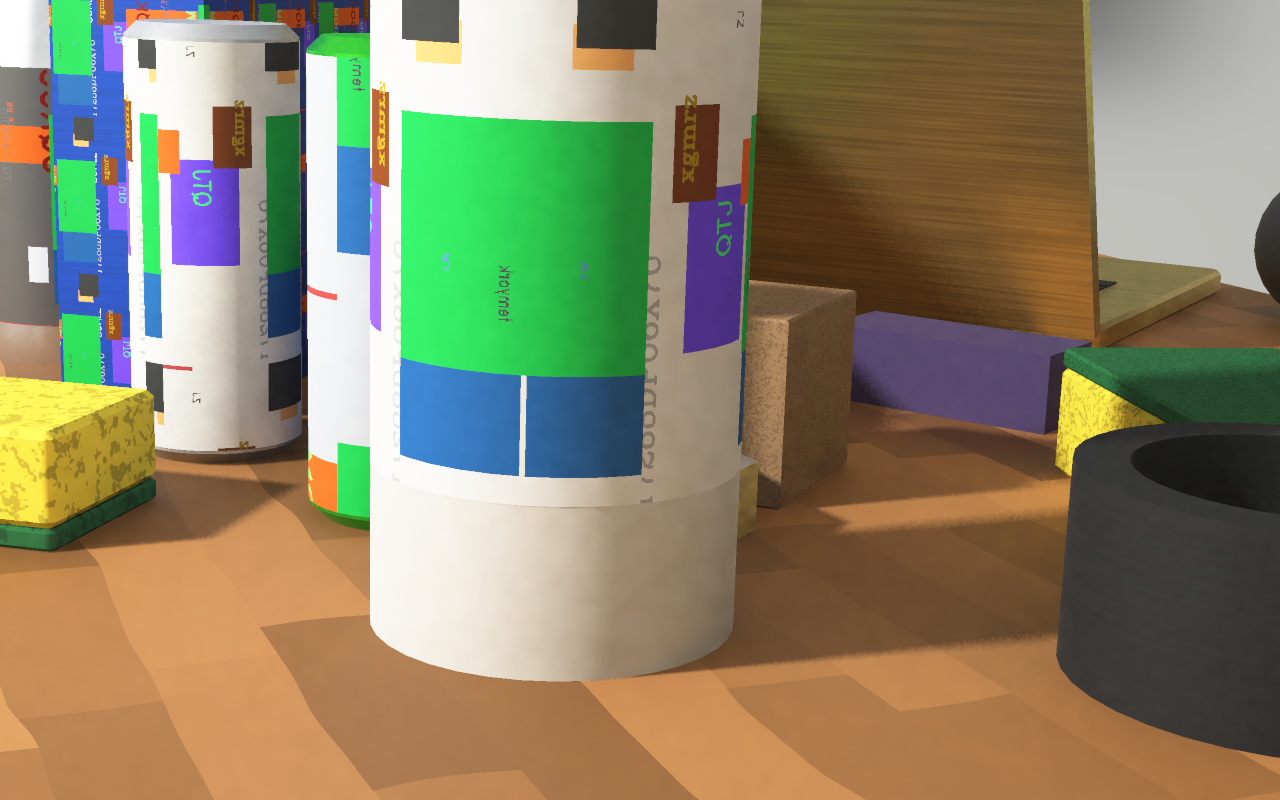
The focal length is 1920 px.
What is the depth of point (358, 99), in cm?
50.1
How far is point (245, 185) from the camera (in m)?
0.576
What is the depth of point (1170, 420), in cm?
53.4
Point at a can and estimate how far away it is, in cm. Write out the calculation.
Position in the image: (215, 234)
Edge pixels: (211, 20), (215, 462)
Span in pixels = sqrt((215 - 211)^2 + (462 - 20)^2) = 442 px
Actual span: about 13.4 cm
Depth = focal length * actual span / span in pixels = 1920 * 13.4 / 442 = 58.2 cm
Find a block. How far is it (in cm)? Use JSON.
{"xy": [960, 370], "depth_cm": 68.4}
